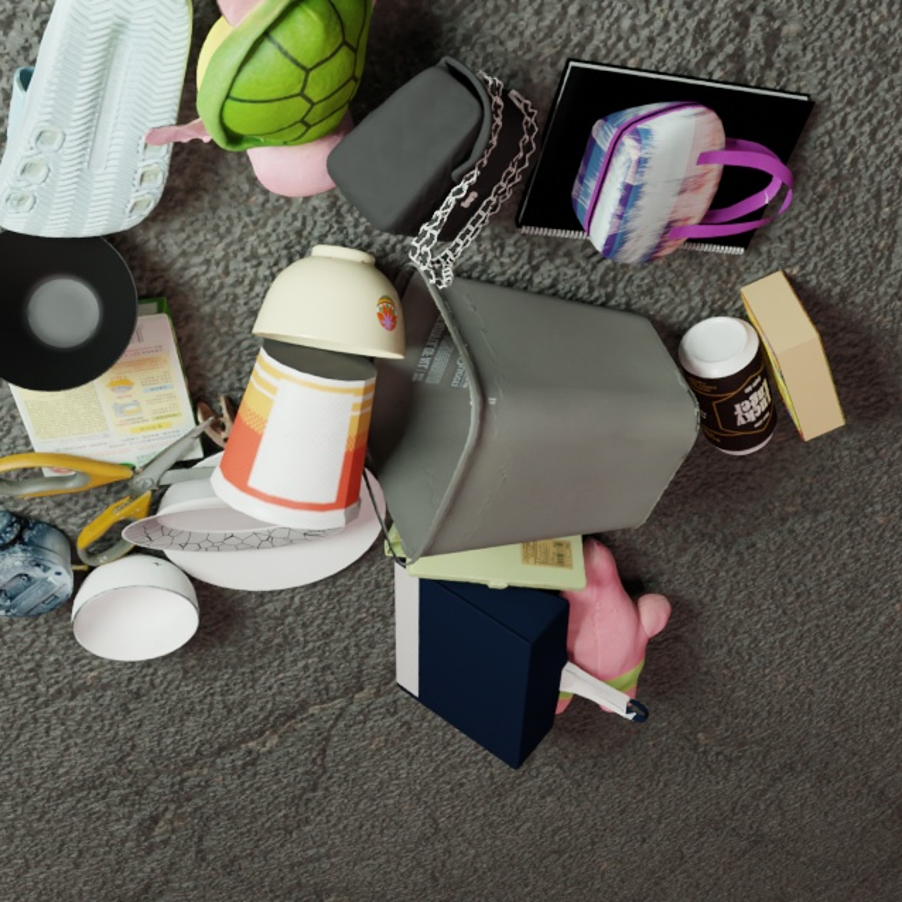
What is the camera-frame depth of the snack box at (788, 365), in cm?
116.2
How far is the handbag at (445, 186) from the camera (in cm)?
89.3
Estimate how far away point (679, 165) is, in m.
0.970
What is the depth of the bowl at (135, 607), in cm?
120.9
